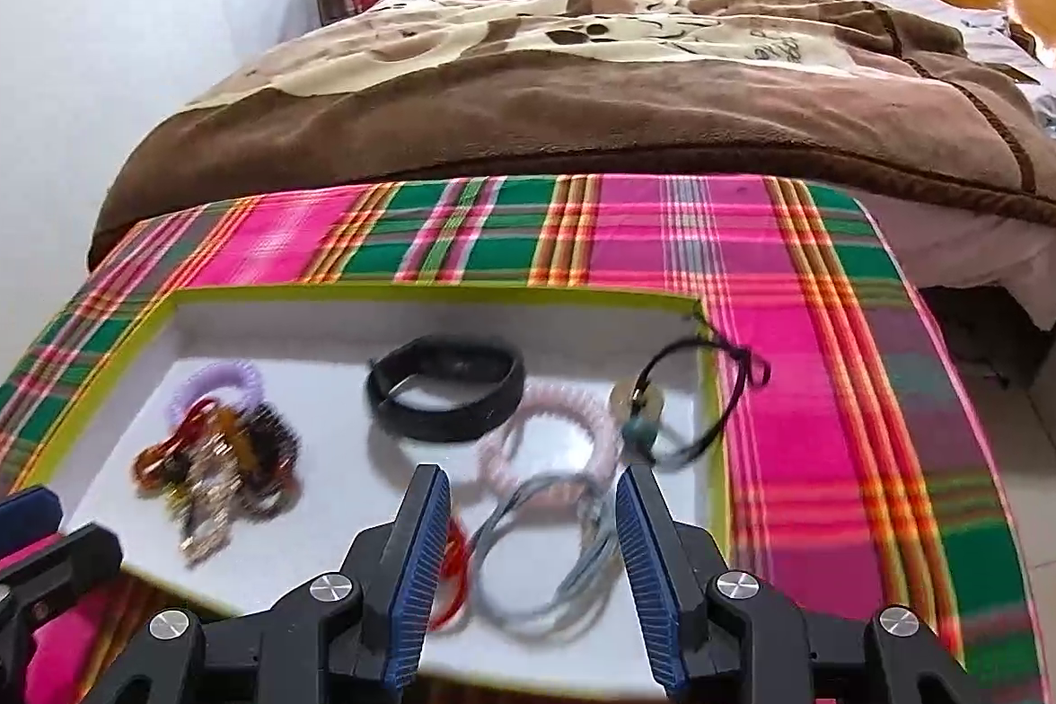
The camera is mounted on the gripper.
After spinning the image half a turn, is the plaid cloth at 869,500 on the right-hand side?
No
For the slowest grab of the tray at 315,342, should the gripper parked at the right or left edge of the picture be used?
Right
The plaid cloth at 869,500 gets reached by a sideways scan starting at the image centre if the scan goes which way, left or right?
Right
